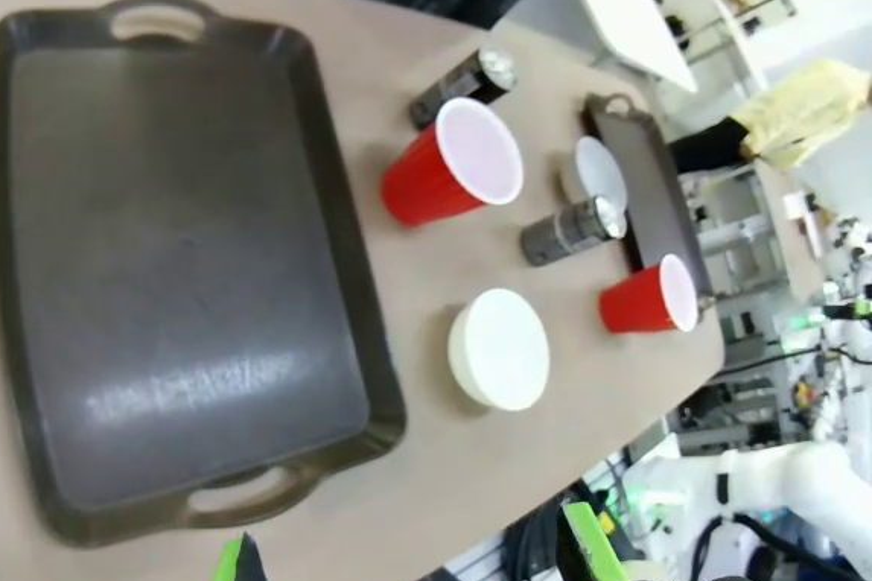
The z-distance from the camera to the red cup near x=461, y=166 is 0.46 m.
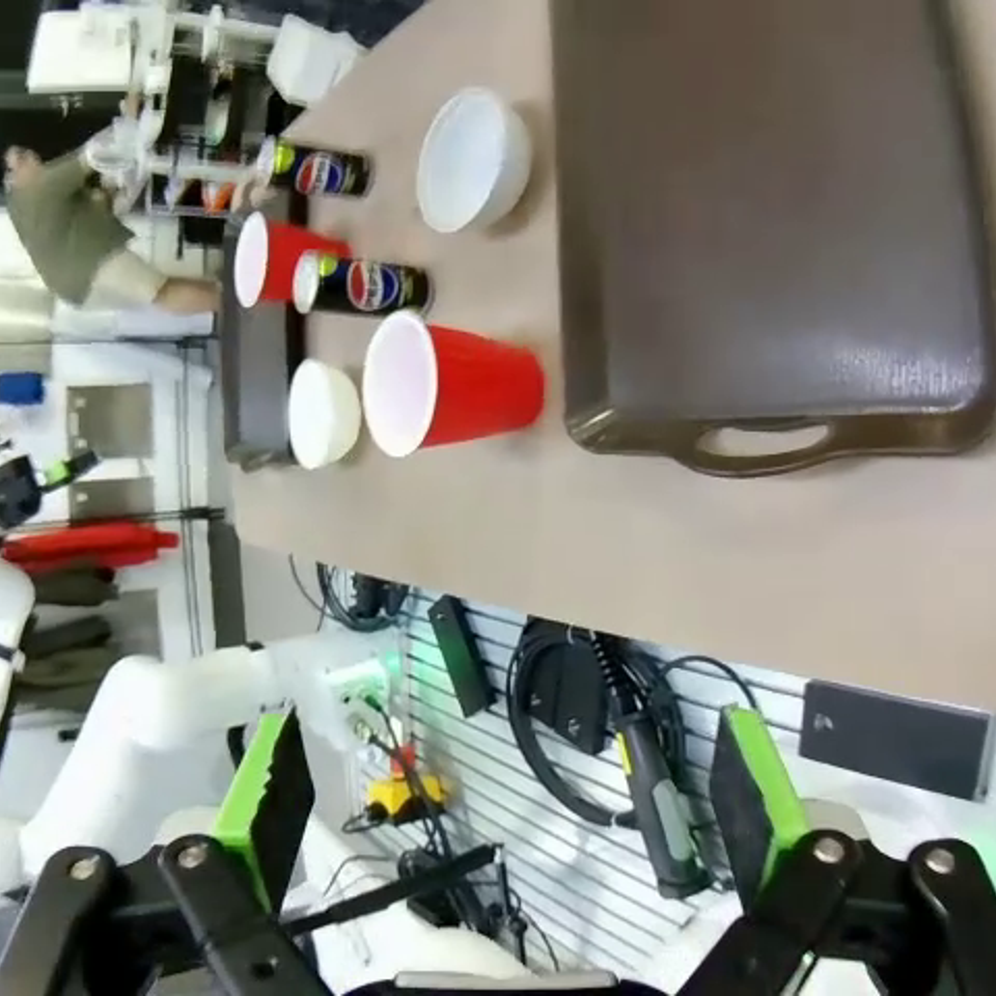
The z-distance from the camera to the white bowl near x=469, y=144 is 0.58 m.
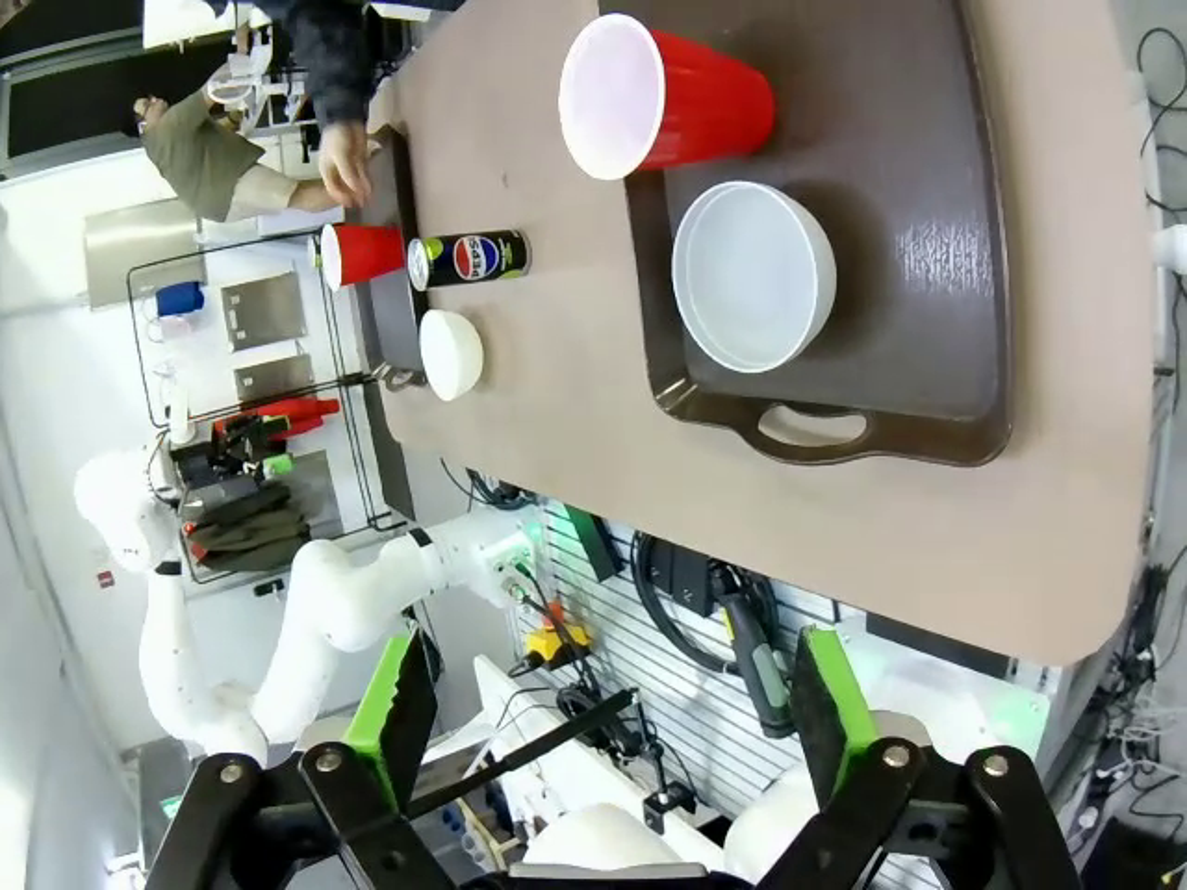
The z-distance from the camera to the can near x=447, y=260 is 0.61 m.
